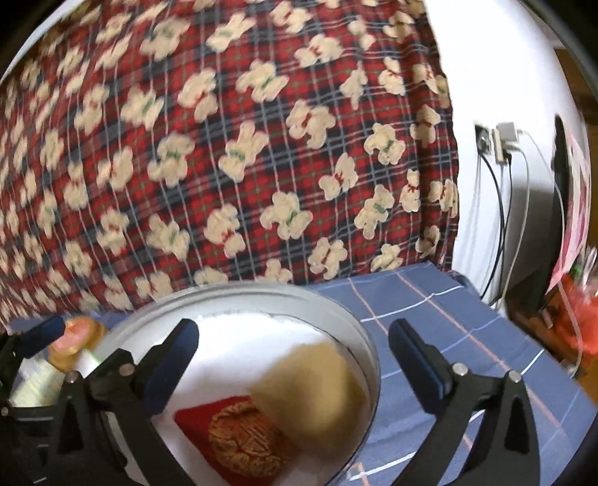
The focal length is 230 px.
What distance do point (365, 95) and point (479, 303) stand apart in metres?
0.38

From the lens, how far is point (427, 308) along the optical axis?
0.28 meters

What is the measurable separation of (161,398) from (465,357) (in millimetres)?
278

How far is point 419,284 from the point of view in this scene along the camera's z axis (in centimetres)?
34.1

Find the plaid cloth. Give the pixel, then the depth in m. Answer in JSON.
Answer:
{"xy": [224, 150], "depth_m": 0.294}

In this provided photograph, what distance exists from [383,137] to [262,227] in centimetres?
25.0

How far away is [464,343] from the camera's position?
0.20 meters

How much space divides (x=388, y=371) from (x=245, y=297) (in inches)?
7.61

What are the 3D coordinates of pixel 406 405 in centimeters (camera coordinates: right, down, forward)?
(10.4, 13.7, 15.6)

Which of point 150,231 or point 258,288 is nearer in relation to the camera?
point 258,288

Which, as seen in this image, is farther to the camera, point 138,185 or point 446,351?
point 138,185

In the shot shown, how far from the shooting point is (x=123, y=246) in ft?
0.99

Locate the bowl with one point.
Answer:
(359, 337)

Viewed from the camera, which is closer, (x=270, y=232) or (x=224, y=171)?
(x=224, y=171)

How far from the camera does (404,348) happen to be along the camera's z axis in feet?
0.29

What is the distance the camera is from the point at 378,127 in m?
0.32

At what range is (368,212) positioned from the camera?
363 mm

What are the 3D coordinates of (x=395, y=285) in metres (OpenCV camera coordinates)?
(0.173, 0.049, 0.353)

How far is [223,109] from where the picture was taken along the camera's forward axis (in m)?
0.27
